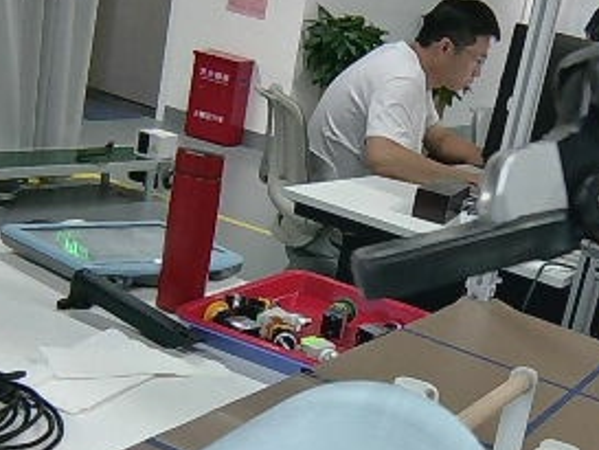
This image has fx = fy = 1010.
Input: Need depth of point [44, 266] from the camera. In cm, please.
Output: 147.4 centimeters
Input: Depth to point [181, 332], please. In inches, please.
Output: 50.1 inches
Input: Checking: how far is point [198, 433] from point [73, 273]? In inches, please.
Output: 22.2 inches
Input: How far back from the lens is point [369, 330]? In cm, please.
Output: 137.5 centimeters
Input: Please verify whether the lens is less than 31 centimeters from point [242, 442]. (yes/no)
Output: Yes
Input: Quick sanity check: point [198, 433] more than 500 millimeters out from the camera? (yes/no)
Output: Yes
